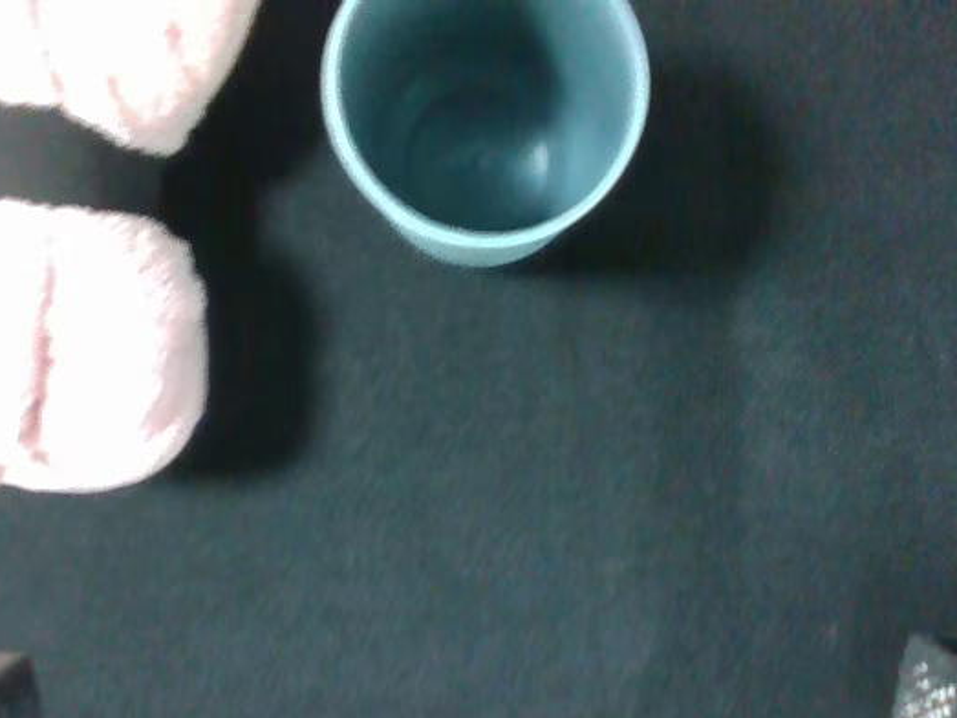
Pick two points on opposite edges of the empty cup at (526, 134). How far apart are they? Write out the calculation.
Real size ~ 7.1 cm
Edges: (328, 134), (641, 134)
Size in the image = 641 - 328 = 313 px
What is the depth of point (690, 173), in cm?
35.9
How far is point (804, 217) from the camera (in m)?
0.36
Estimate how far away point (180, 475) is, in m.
0.37
